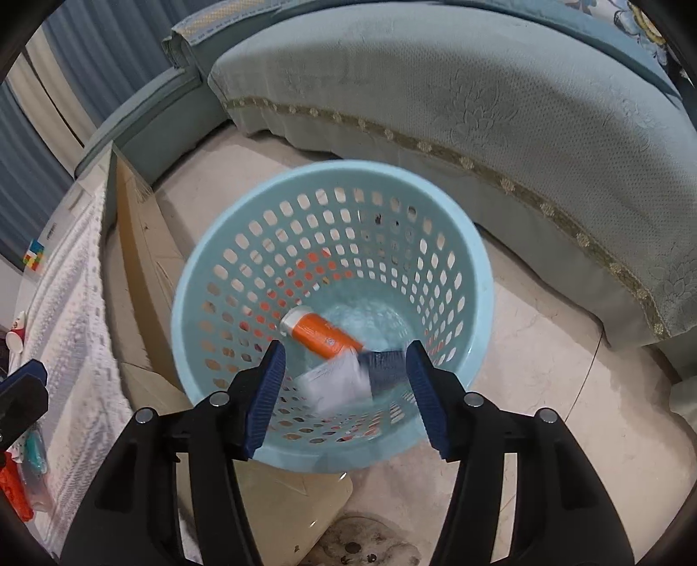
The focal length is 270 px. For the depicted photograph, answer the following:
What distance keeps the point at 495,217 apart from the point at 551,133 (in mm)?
227

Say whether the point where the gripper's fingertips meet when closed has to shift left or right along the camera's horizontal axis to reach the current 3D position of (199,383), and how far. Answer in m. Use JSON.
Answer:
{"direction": "left", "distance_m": 0.119}

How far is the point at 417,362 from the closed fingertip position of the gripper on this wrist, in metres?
0.036

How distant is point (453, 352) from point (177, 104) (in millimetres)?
1334

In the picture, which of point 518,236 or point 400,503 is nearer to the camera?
point 400,503

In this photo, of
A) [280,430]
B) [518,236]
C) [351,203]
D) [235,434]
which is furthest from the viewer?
[518,236]

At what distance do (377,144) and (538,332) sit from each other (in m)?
0.513

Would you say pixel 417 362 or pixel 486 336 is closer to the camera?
pixel 417 362

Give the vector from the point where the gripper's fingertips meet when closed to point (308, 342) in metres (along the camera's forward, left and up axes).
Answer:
(0.208, 0.052, -0.040)

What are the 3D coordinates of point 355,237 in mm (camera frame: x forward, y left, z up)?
(330, -9, 56)

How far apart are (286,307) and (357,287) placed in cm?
11.4

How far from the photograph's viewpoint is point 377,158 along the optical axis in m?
0.567

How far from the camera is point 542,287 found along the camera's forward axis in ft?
1.491

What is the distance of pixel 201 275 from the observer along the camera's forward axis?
238 millimetres

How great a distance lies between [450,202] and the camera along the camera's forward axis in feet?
0.665

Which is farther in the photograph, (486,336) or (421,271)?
(421,271)

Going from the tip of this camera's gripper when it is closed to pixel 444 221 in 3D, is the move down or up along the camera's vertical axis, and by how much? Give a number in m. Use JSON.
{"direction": "up", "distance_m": 0.087}

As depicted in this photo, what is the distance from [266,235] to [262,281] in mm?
60

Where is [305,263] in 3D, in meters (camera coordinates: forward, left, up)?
(0.358, 0.057, 0.027)

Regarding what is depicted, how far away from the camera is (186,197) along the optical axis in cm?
87.9

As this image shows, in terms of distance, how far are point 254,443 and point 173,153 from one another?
1.369 meters

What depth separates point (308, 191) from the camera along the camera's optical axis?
273 mm

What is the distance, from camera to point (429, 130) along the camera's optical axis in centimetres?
40.0

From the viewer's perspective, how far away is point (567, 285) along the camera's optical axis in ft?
1.305

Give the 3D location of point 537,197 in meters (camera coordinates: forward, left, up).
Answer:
(0.341, -0.308, 0.138)

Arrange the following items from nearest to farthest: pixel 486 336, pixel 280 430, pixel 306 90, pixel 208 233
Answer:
pixel 486 336 → pixel 280 430 → pixel 208 233 → pixel 306 90

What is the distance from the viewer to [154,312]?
28.2 centimetres
